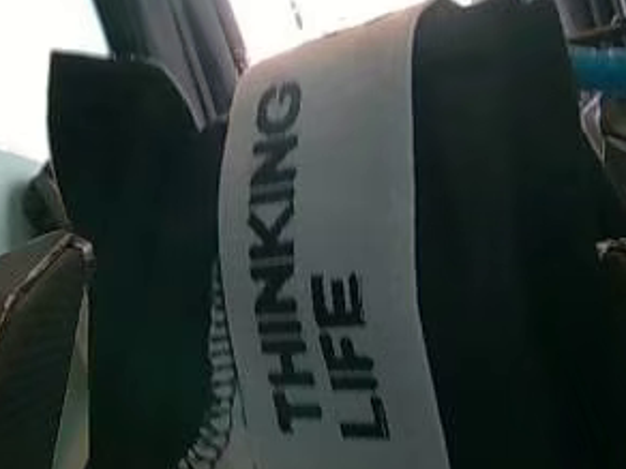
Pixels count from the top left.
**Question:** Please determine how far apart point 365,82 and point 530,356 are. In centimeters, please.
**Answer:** 4 cm

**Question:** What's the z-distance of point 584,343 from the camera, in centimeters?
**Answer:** Looks like 11 cm.

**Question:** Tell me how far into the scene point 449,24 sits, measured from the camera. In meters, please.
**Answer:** Its depth is about 0.12 m.

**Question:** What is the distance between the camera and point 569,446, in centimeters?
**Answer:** Maybe 10 cm.

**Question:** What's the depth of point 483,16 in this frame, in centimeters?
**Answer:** Maybe 12 cm.

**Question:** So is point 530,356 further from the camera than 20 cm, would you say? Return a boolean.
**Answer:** False

